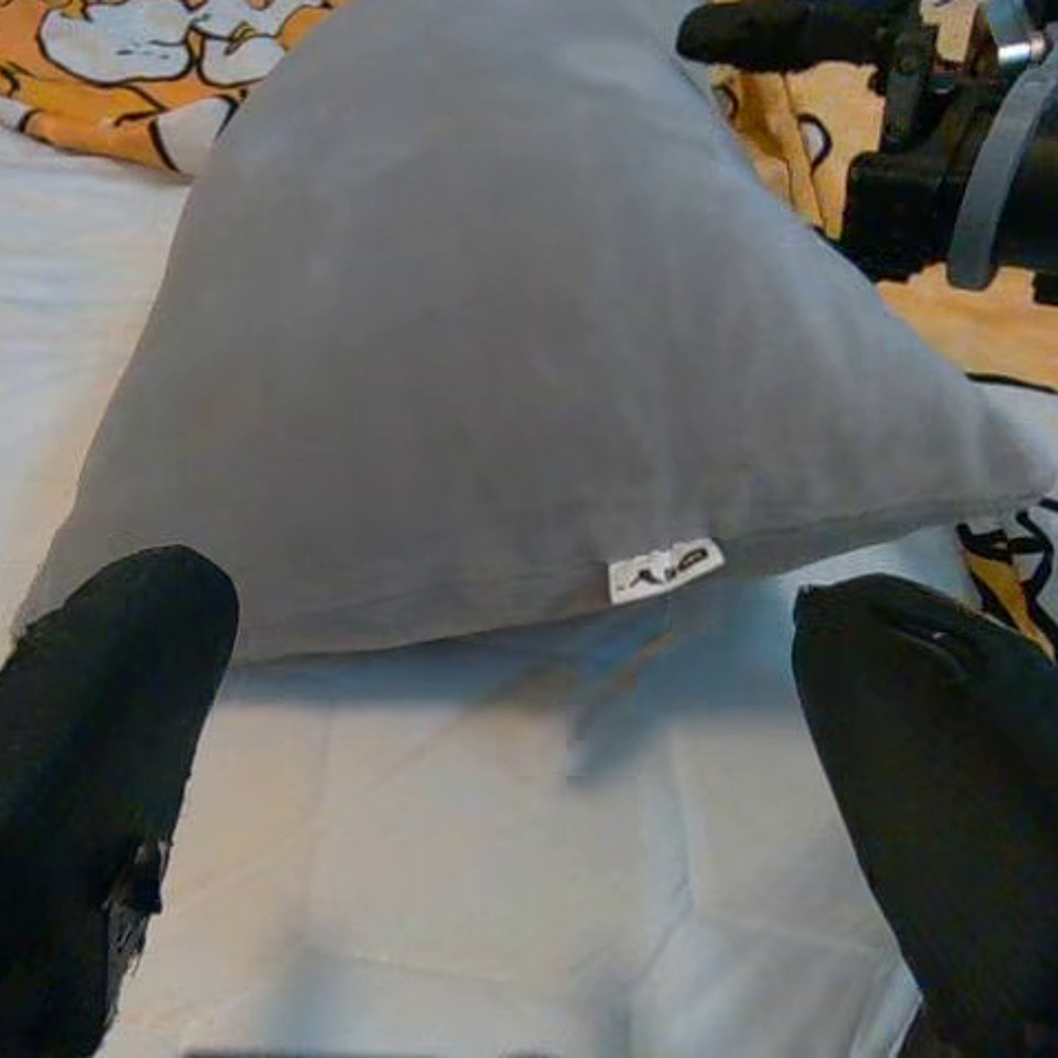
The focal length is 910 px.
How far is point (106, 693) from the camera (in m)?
0.072
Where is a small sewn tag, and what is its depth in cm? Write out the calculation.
Pixel: (668, 567)
Endpoints: (609, 586), (721, 553)
Size in pixels = sqrt((721 - 609)**2 + (586 - 553)**2) = 117 px
Actual size ~ 3.0 cm
Distance from the camera = focal length * actual size / size in pixels = 910 * 3.0 / 117 = 23.3 cm
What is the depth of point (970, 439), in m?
0.223
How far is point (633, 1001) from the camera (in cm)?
26.1
